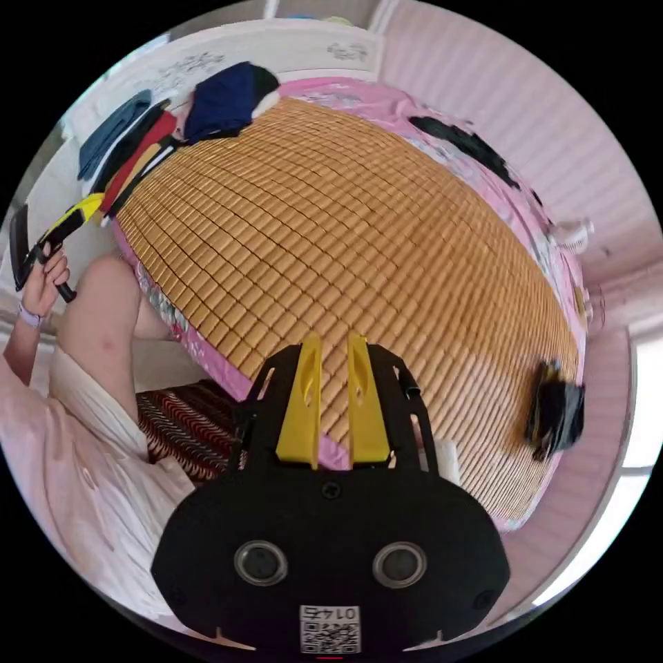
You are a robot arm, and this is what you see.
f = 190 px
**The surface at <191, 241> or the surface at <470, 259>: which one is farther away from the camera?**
surface at <470, 259>

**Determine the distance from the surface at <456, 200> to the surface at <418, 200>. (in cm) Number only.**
14.1

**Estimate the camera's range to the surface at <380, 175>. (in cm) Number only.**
36.5

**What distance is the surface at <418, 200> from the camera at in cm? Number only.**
37.5

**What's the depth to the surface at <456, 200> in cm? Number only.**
38.8

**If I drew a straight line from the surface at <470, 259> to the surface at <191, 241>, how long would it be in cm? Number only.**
55.3

